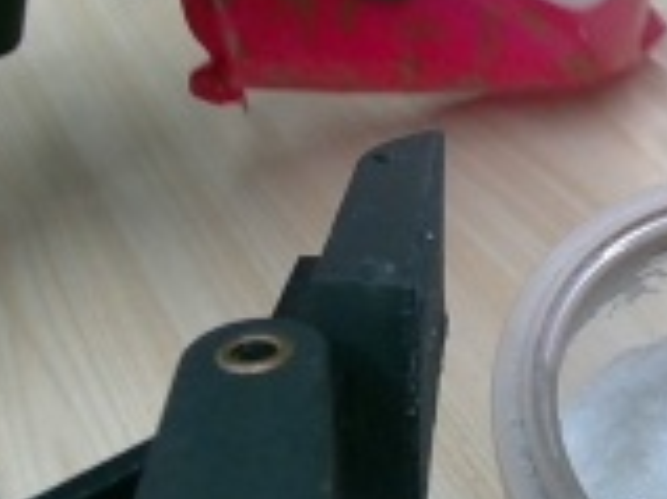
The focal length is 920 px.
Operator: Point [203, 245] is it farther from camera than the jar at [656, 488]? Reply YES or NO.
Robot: YES
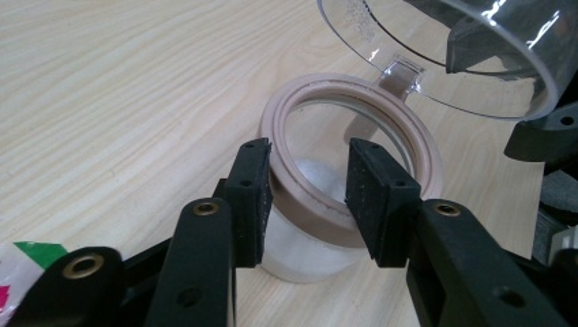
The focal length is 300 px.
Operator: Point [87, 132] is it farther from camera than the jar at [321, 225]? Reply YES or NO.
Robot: YES
